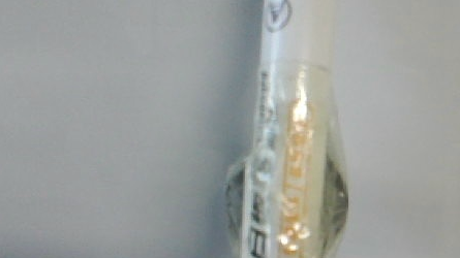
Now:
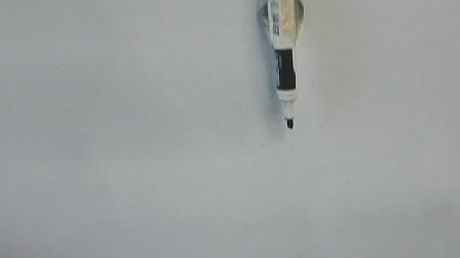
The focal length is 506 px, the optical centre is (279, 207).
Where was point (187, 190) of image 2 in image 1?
out of view
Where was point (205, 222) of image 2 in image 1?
out of view
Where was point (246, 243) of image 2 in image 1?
out of view
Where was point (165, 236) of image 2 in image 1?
out of view
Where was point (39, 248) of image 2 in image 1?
out of view
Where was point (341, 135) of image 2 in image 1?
out of view
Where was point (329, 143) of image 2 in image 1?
out of view
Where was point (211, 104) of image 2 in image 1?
out of view
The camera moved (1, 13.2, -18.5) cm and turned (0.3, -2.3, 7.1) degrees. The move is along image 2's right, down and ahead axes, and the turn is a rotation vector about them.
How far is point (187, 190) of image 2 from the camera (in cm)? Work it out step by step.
In image 1: out of view, so can't triangulate
Depth by eye: about 40.6 cm
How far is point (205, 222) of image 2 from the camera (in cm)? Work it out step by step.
In image 1: out of view, so can't triangulate
Depth by eye: about 42.1 cm
